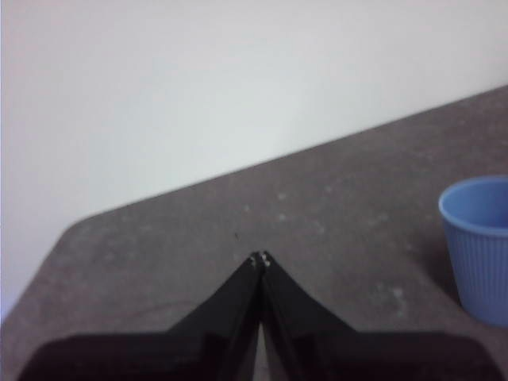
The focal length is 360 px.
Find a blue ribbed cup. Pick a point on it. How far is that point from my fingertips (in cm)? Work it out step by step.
Where the fingertips would meet: at (259, 263), depth ≈ 13.3 cm
Blue ribbed cup: at (473, 205), depth ≈ 32.1 cm
Forward = object depth - fingertip depth = 32.1 - 13.3 = 18.8 cm
Right of the fingertips ≈ 18.9 cm
Down from the fingertips ≈ -1.4 cm
Distance = √(forward² + right² + down²) = √(18.8² + 18.9² + (-1.4)²) = 26.7 cm
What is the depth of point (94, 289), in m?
0.516
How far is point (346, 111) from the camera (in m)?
0.812
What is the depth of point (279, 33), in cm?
72.2
